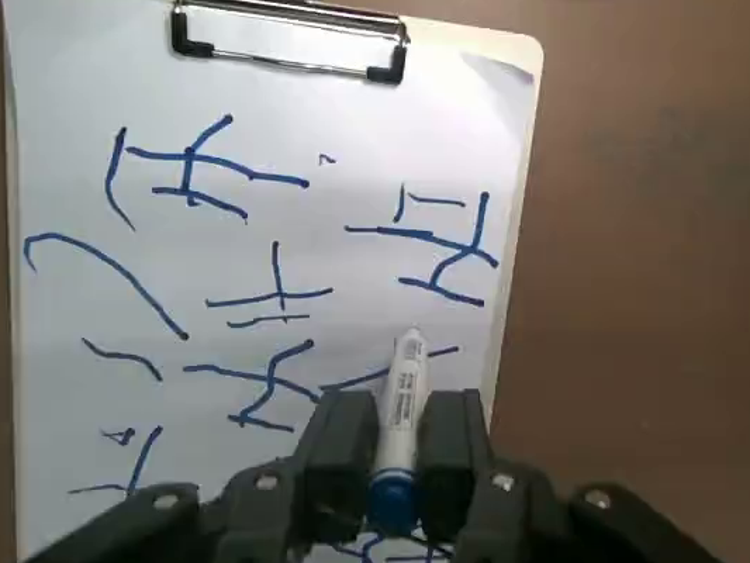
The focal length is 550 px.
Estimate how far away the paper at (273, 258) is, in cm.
24.3
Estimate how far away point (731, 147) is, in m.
0.27
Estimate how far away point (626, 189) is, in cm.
27.0
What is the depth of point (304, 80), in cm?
23.3
